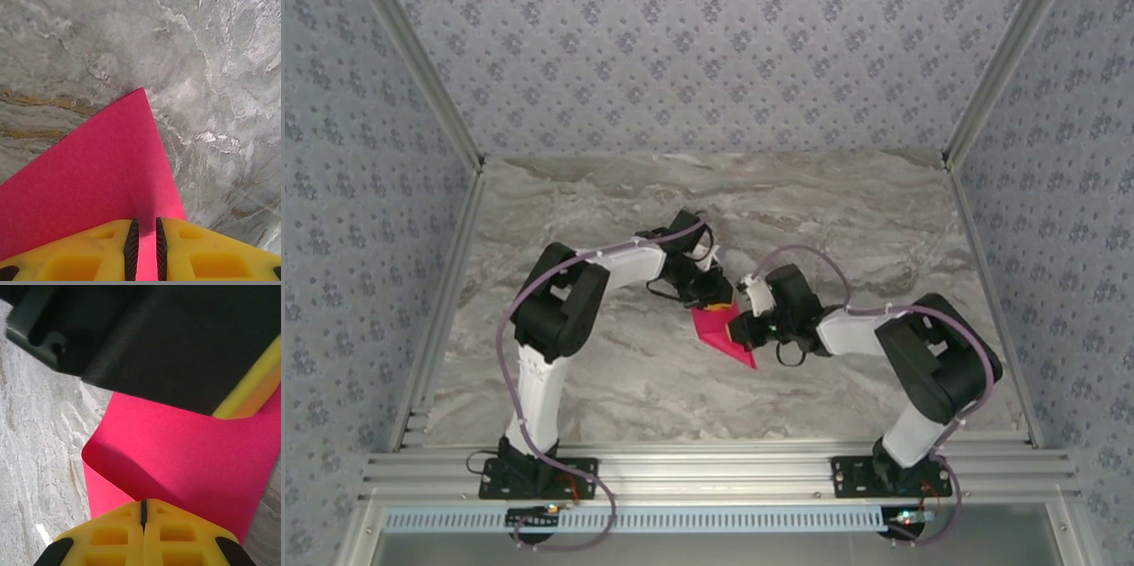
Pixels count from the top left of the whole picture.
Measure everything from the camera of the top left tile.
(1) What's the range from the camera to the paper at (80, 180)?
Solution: approximately 2.9 inches
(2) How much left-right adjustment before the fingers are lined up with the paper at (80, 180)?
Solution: left: 0.6 inches
